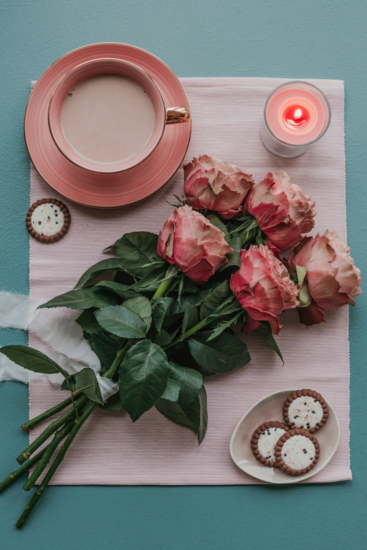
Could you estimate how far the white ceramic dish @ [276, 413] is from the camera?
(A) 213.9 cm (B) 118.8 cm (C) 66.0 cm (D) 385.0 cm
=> (C)
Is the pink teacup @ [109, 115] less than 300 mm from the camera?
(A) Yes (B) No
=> (B)
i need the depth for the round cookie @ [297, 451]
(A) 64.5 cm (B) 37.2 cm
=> (A)
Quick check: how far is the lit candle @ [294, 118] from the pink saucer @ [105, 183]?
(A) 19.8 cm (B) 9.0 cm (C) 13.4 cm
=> (A)
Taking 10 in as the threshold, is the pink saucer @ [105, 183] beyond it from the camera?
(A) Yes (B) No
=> (A)
